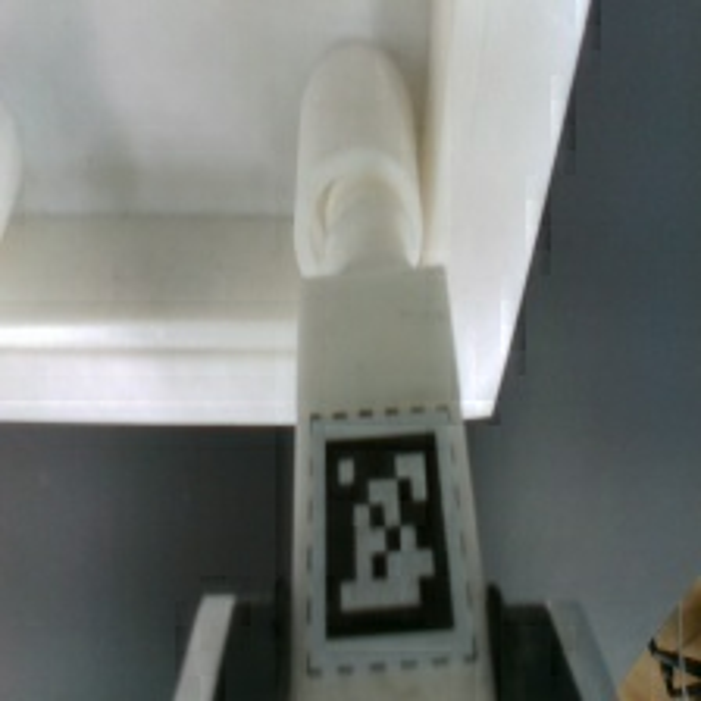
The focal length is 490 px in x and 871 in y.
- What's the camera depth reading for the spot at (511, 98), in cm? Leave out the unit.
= 11.1
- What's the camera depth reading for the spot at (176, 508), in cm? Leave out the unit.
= 24.7
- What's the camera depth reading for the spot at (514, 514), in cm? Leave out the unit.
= 25.3
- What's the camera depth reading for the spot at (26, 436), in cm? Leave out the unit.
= 22.0
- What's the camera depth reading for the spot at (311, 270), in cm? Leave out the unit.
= 12.9
